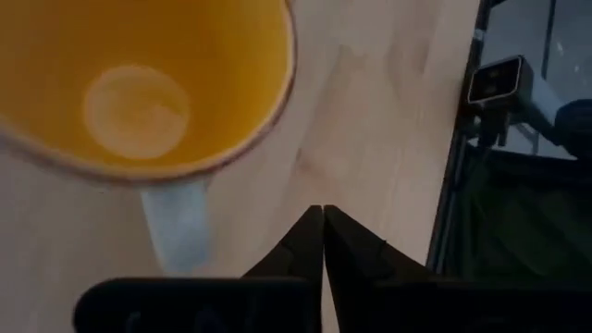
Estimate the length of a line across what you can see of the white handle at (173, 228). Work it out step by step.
Actual size ≈ 3.1 cm
Opposite edges: (150, 231), (207, 224)
Size in pixels = √((207 - 150)² + (231 - 224)²) = 57 px
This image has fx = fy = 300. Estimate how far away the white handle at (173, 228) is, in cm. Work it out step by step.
Distance from the camera = focal length × actual size / size in pixels = 300 × 3.1 / 57 = 16.3 cm
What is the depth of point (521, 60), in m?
0.273
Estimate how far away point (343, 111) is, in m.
0.236
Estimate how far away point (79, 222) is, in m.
0.147
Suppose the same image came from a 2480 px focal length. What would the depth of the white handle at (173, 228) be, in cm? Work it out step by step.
Distance from the camera = focal length × actual size / size in pixels = 2480 × 3.1 / 57 = 134.9 cm
